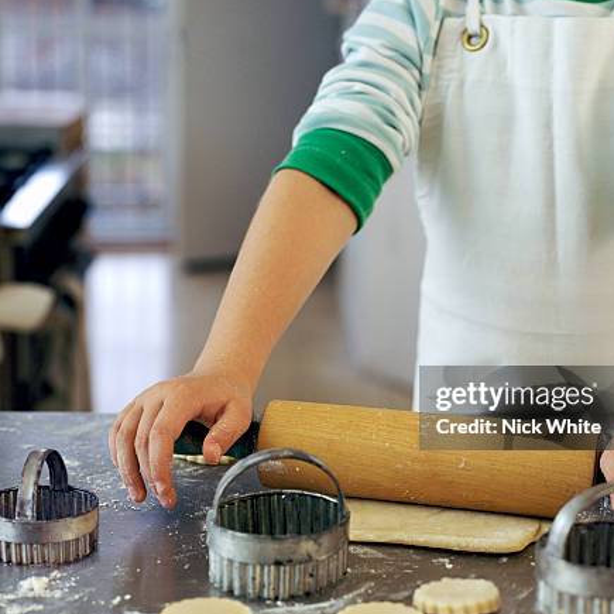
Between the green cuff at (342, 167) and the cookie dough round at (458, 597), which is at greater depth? green cuff
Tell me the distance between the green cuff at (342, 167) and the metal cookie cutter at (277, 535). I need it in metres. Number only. 0.33
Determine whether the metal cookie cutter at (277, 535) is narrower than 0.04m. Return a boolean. false
